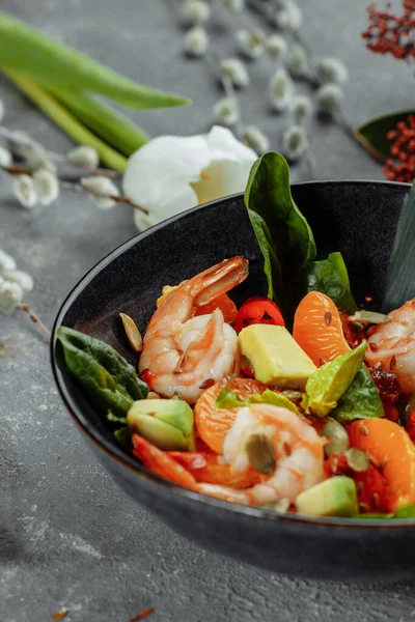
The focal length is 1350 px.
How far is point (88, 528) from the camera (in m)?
0.558
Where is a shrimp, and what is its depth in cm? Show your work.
Location: (284, 449)
Endpoints: (145, 465), (322, 451)
Apparent span = sqrt((322 - 145)**2 + (465 - 451)**2) = 178 px
Actual span ~ 6.5 cm
Distance from the camera = focal length * actual span / apparent span = 1350 * 6.5 / 178 = 49.3 cm
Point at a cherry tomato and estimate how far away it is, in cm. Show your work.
Location: (258, 313)
Endpoints: (236, 317), (280, 311)
Apparent span = sqrt((280 - 236)**2 + (317 - 311)**2) = 44 px
Actual span ~ 1.9 cm
Distance from the camera = focal length * actual span / apparent span = 1350 * 1.9 / 44 = 58.3 cm
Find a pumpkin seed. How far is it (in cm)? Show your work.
Location: (132, 332)
Endpoints: (123, 313), (140, 351)
Apparent span = sqrt((140 - 123)**2 + (351 - 313)**2) = 42 px
Actual span ~ 1.8 cm
Distance from the camera = focal length * actual span / apparent span = 1350 * 1.8 / 42 = 57.9 cm
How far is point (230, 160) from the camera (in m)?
0.678
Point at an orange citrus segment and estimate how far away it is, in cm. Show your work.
Location: (319, 328)
Endpoints: (309, 292), (328, 360)
Apparent span = sqrt((328 - 309)**2 + (360 - 292)**2) = 71 px
Actual span ~ 2.9 cm
Distance from the camera = focal length * actual span / apparent span = 1350 * 2.9 / 71 = 55.1 cm
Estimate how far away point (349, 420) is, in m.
0.539
